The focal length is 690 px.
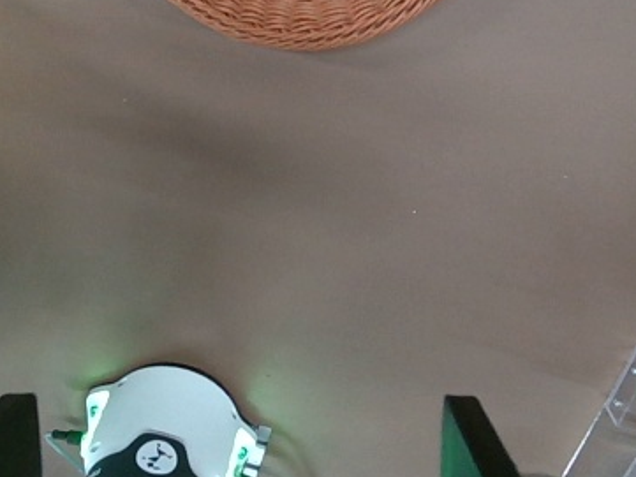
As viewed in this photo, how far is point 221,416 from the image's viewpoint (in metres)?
0.71

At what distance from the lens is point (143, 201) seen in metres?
0.63

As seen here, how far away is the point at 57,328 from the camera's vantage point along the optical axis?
0.71 meters

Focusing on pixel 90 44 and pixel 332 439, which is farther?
pixel 332 439

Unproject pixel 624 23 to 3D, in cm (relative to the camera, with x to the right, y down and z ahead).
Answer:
(24.1, -16.9, 53.1)

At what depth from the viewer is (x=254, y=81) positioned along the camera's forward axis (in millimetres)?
571

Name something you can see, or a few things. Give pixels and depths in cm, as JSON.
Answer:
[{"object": "brown bench", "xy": [434, 161], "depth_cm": 59.7}]

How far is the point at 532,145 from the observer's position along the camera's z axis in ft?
1.92

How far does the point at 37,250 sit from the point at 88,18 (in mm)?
242

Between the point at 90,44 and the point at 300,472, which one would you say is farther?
the point at 300,472

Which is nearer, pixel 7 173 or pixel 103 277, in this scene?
pixel 7 173

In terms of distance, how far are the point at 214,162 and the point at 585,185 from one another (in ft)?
1.08

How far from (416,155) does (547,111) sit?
0.373 feet

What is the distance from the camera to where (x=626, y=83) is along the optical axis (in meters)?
0.55

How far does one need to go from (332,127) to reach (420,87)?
0.269ft

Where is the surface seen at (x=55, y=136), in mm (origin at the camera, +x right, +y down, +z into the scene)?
(-238, -93, 606)

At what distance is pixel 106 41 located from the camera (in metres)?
0.56

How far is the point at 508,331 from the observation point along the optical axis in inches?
26.79
